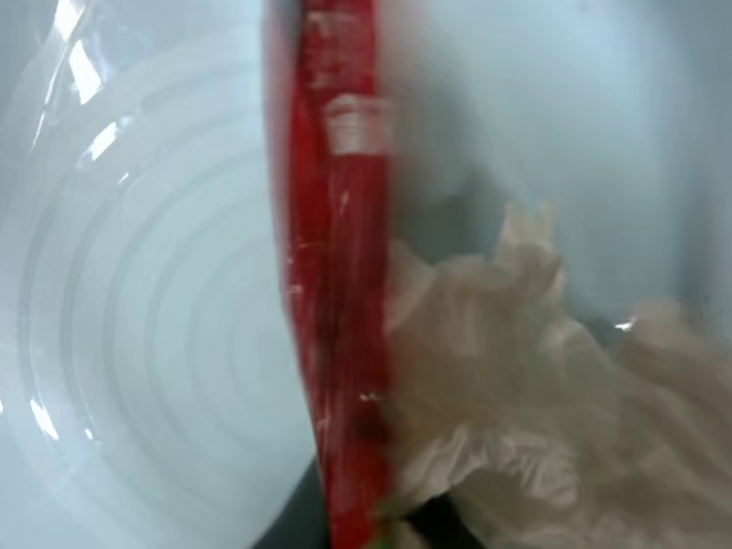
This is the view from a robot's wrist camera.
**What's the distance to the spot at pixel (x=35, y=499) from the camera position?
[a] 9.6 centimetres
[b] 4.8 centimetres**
a

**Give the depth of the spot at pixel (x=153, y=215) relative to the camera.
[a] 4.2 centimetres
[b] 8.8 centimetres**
b

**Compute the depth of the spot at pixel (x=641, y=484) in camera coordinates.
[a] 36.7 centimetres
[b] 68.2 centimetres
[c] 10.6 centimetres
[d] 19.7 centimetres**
c

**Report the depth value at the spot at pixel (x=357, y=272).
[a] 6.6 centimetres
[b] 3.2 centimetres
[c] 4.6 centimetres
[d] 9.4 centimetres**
d

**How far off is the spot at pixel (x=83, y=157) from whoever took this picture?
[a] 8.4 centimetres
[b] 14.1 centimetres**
a

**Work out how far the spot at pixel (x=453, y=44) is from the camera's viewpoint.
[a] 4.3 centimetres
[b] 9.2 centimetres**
b

